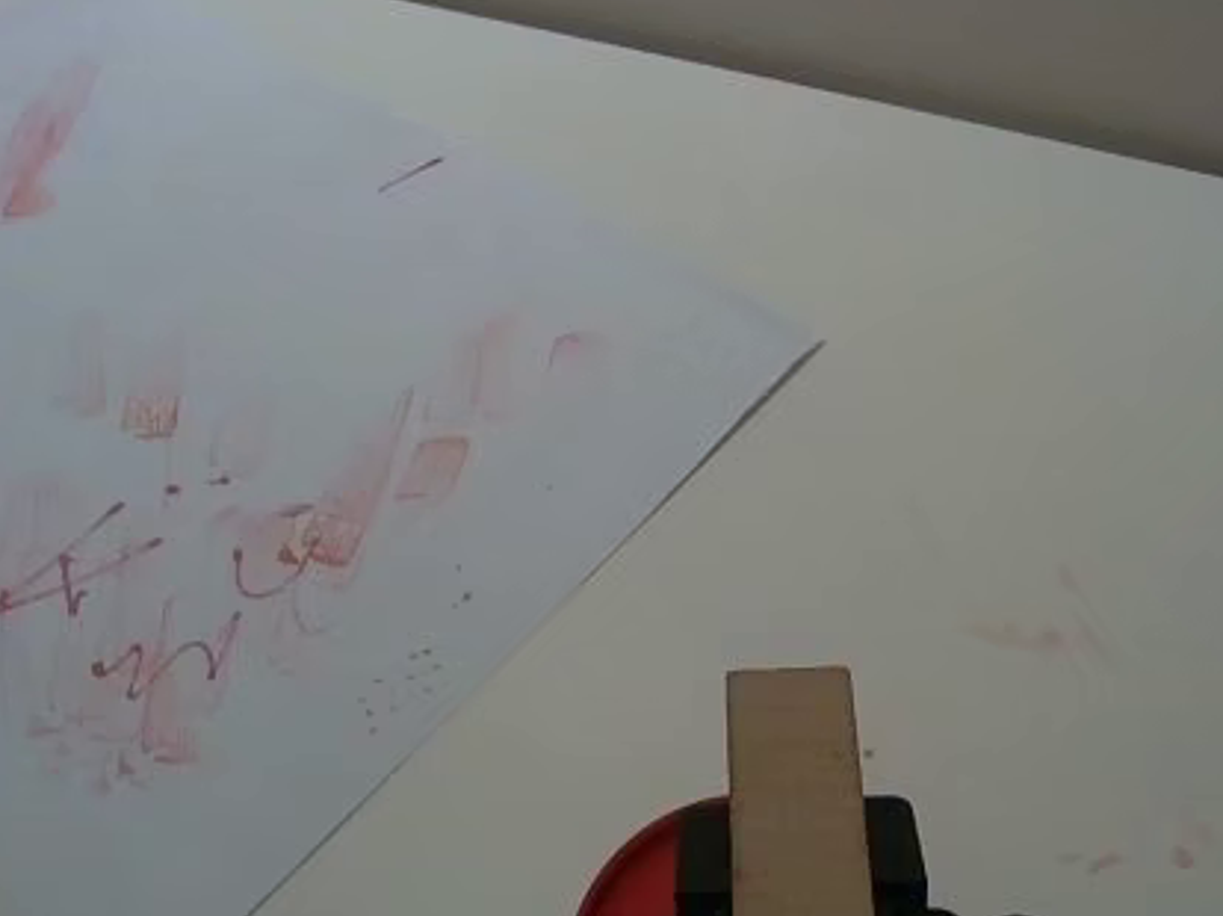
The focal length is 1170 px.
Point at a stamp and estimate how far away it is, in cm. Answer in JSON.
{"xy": [793, 849], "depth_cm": 15.2}
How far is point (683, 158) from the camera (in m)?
0.330
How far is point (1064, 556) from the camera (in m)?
0.268
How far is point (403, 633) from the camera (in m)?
0.254
